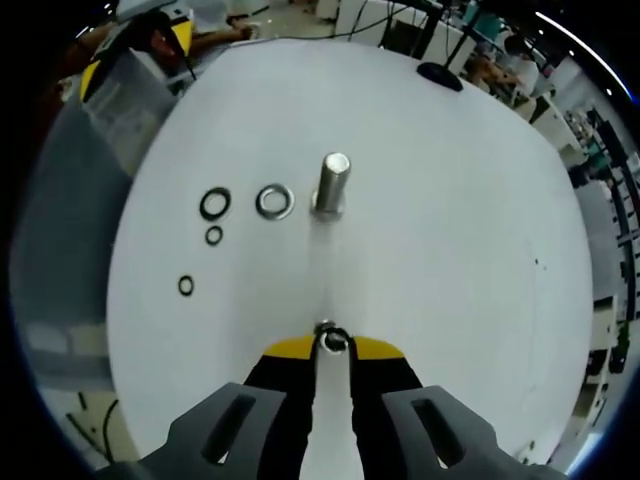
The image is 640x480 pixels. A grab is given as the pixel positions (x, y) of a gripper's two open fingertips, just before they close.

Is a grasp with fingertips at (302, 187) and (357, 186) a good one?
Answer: Yes

